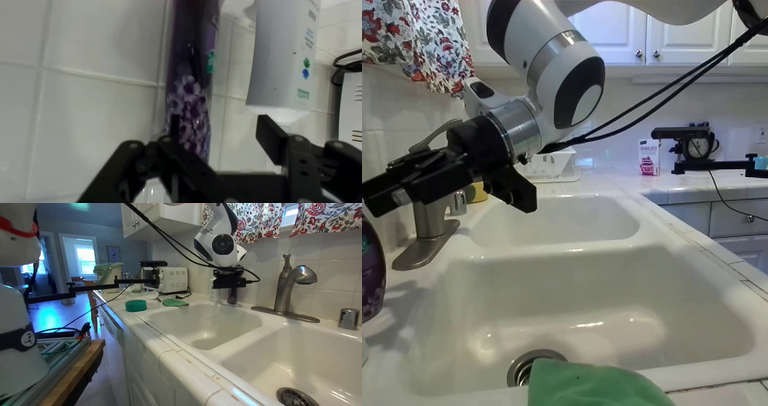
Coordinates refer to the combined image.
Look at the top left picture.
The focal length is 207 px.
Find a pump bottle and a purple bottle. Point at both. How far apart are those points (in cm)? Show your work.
Pump bottle: at (282, 56), depth ≈ 20.1 cm
Purple bottle: at (190, 96), depth ≈ 17.5 cm
Gap in the image plane ≈ 9.8 cm
Depth gap = 20.1 − 17.5 = 2.6 cm
Straight-line distance = √(gap in the image plane² + depth gap²) = √(9.8² + 2.6²) = 10.1 cm
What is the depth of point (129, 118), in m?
0.220
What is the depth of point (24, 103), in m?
0.170
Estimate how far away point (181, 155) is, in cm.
9.9
